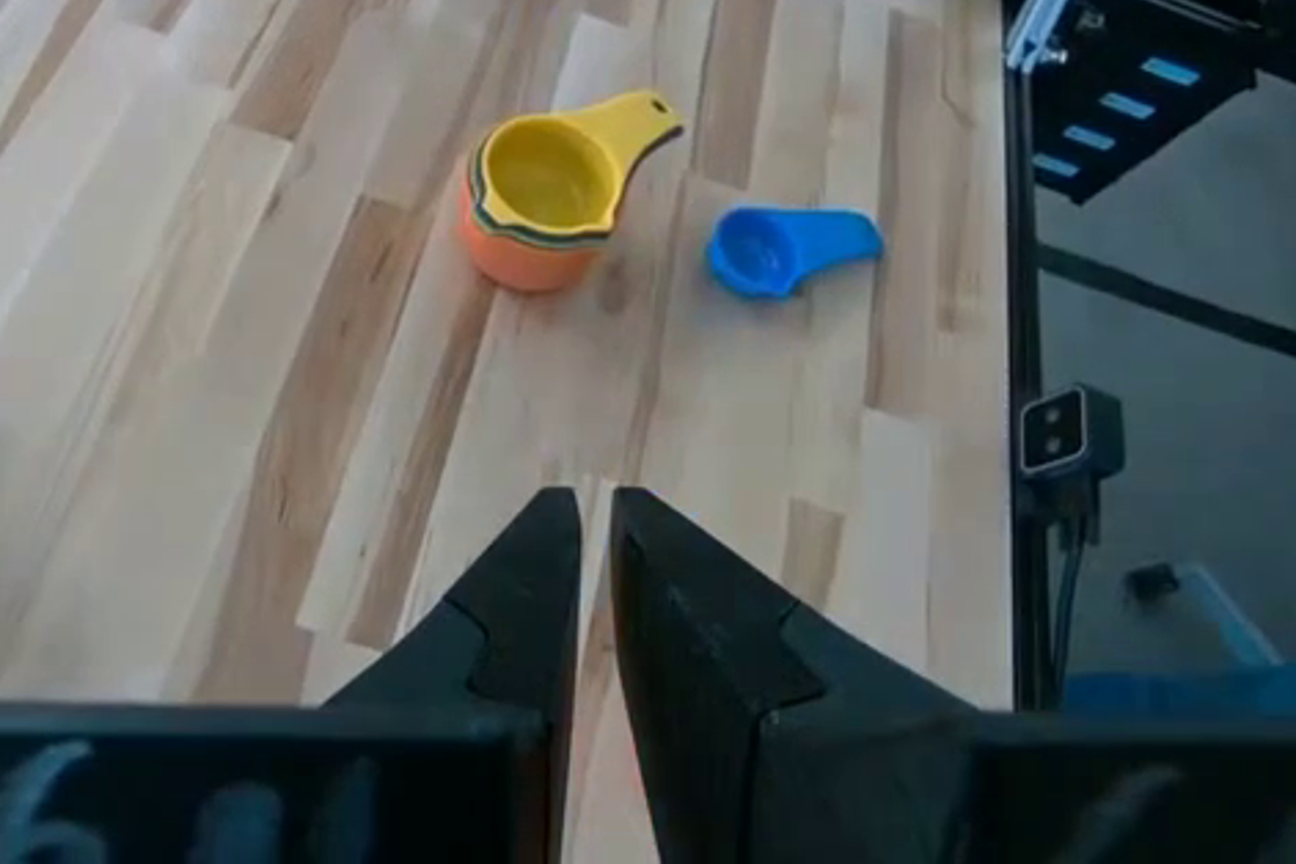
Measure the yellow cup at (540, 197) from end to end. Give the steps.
Physical size ~ 11.1 cm
Endpoints: (489, 273), (605, 102)
Size in the image = sqrt((605 - 489)**2 + (273 - 102)**2) = 207 px
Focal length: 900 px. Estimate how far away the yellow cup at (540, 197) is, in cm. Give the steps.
Depth = focal length * physical size / size in the image = 900 * 11.1 / 207 = 48.3 cm
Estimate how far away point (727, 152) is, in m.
0.570
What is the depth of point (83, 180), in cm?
46.3
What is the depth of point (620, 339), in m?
0.495
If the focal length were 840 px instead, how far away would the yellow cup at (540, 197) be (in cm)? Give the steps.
Depth = focal length * physical size / size in the image = 840 * 11.1 / 207 = 45.0 cm
